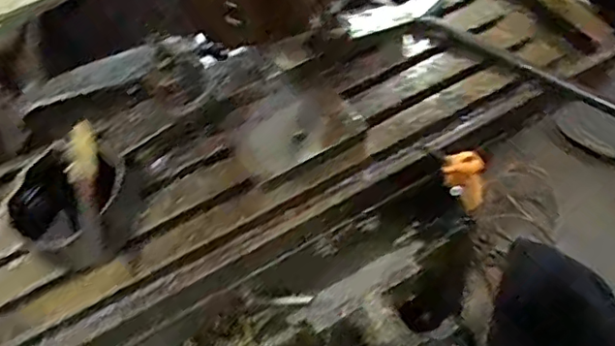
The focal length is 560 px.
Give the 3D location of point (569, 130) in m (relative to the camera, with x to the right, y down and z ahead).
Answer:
(0.769, -0.126, 1.599)

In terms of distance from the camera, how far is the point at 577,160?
1.532 m

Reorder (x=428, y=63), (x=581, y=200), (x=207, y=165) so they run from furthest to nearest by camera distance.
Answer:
(x=581, y=200)
(x=428, y=63)
(x=207, y=165)

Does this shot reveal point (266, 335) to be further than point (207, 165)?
Yes

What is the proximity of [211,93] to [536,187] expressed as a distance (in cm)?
124.9

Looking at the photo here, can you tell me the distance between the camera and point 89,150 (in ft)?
1.797

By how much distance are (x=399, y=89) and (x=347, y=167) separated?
0.376 ft

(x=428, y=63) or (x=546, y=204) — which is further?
(x=546, y=204)

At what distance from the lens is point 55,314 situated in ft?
1.662

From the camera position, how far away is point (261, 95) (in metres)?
0.606

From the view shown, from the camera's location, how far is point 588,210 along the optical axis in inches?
60.38

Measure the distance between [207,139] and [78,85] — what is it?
0.175 metres

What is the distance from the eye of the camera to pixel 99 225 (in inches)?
20.45

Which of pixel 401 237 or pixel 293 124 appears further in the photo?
pixel 401 237

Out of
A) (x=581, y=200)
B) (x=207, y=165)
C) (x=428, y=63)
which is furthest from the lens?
(x=581, y=200)

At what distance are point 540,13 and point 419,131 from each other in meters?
0.249

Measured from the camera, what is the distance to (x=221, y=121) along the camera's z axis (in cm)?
59.0

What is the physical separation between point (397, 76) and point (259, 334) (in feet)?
1.125

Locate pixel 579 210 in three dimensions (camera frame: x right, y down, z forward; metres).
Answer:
(0.773, 0.106, 1.547)

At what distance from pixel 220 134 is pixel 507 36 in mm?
378

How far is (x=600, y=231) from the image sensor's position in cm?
152.5

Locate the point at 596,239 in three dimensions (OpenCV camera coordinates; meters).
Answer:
(0.819, 0.189, 1.542)

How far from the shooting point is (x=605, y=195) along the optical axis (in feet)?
4.910
